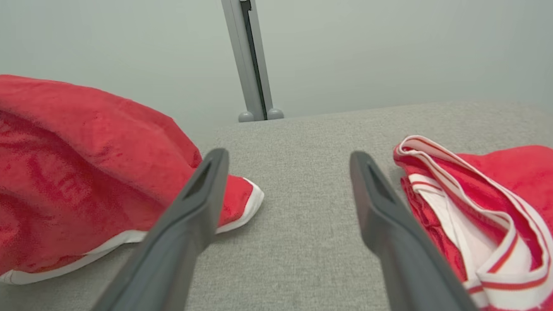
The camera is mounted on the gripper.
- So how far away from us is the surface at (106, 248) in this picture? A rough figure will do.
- 25cm
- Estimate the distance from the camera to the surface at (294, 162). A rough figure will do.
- 33cm
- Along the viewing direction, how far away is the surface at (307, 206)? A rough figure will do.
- 27cm
